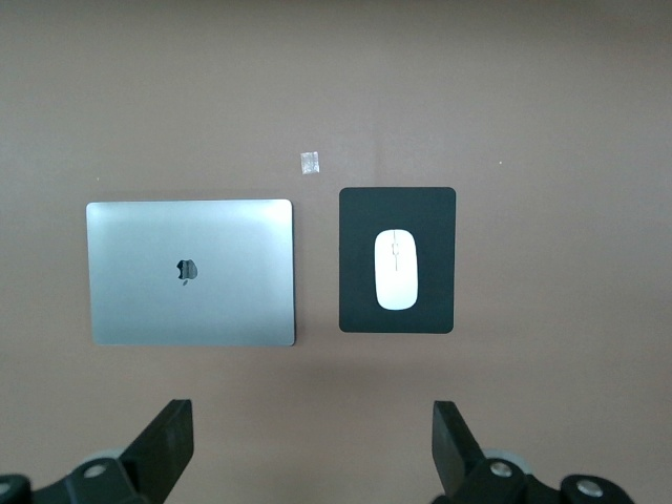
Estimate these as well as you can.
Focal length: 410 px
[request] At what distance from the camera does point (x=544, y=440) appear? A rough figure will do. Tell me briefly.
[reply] About 58 cm from the camera.
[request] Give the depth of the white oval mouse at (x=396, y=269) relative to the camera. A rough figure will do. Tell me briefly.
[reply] 57 cm.
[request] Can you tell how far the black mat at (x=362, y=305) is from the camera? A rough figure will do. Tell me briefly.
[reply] Approximately 58 cm.
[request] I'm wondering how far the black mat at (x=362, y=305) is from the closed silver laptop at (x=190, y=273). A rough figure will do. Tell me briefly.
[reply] Roughly 25 cm in a straight line.
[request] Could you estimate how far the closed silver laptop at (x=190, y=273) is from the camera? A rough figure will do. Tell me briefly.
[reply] Its depth is about 59 cm.
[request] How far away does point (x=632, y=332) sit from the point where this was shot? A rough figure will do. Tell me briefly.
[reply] It's roughly 57 cm from the lens.
